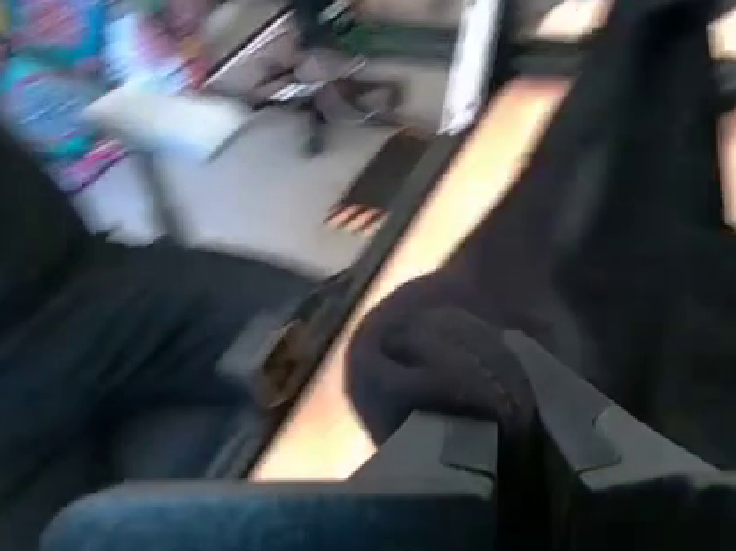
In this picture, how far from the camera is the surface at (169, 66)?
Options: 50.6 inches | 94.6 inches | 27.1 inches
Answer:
94.6 inches
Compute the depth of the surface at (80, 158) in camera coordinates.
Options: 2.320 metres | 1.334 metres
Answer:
2.320 metres
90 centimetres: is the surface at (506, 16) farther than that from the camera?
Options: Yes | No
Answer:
No
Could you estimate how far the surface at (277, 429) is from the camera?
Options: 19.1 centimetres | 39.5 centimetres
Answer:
39.5 centimetres
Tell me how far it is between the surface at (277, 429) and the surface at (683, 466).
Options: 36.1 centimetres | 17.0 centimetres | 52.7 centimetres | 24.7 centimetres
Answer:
36.1 centimetres
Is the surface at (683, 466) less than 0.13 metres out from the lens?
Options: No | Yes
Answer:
Yes
